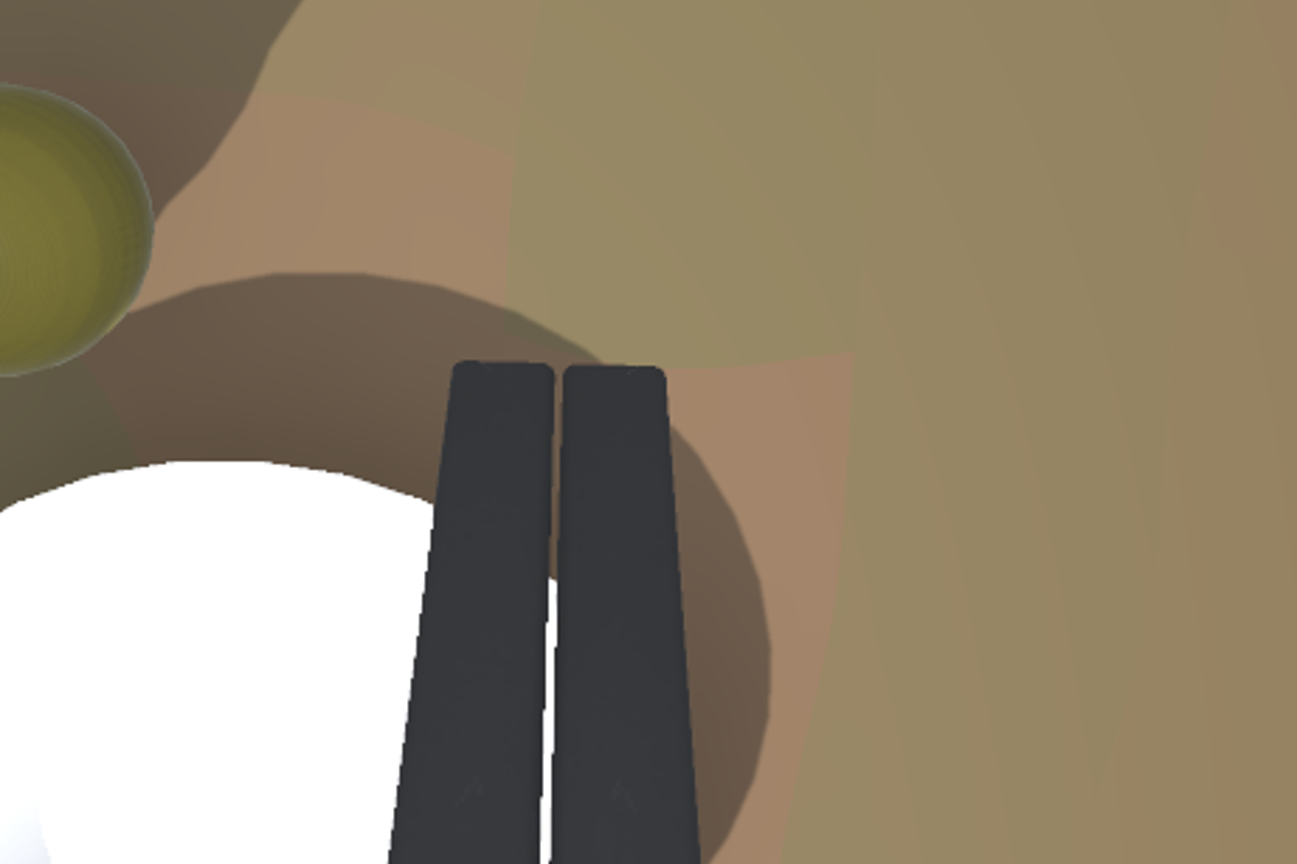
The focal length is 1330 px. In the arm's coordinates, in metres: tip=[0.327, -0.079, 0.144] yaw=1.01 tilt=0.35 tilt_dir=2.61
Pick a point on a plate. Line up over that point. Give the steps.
Plate: pixel (136, 707)
Where the gripper would land: (566, 264)
Gap right in the image ≈ -0.068 m
Gap up in the image ≈ -0.077 m
Image right, in the arm's axes = (cos(yaw), sin(yaw)) = (cos(1.01), sin(1.01)) = (0.532, 0.847)
Image up, in the arm's axes = (-sin(yaw), cos(yaw)) = (-0.847, 0.532)
Move = gap right × image right + gap up × image up = -0.068 × (0.532, 0.847) + (-0.077) × (-0.847, 0.532) = (0.029, -0.099) m
Target = tip + move = (0.327, -0.079) + (0.029, -0.099) = (0.356, -0.178) m
Distance to move = √(0.029² + (-0.099)²) = 0.103 m
Lined up already (within 0.02 m)? 0.103 ≥ 0.02, so no
